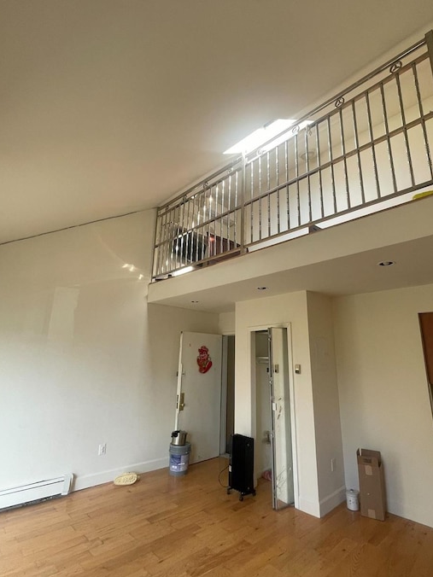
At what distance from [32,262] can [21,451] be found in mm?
2166

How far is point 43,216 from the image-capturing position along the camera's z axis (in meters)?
3.23

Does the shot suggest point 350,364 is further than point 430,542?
Yes

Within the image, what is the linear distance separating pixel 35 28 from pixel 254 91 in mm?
1490

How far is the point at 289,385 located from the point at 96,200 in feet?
10.4

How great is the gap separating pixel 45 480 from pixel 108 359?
1.45 metres

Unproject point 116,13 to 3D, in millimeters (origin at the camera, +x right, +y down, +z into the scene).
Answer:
(-470, -1323, 1405)

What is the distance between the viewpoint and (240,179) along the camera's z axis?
3920 millimetres

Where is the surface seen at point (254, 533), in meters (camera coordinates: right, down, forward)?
(0.38, 2.31, 2.65)

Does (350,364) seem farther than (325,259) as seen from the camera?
Yes

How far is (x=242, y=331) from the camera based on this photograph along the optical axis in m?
4.00

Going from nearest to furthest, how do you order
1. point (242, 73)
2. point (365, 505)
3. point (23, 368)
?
point (242, 73)
point (365, 505)
point (23, 368)

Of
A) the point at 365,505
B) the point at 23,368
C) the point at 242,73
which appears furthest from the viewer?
the point at 23,368

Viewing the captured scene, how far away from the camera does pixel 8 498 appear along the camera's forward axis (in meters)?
3.21

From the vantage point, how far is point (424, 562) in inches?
85.5

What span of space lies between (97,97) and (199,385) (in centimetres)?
402

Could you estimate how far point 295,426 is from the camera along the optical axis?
322 cm

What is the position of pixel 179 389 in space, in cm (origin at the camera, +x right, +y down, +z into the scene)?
(-54, 157, 444)

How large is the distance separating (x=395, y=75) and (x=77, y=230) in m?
3.92

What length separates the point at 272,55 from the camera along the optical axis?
193 cm

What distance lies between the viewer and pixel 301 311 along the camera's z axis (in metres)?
3.32

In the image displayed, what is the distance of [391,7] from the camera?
174 cm

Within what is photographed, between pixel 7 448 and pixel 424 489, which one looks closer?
pixel 424 489
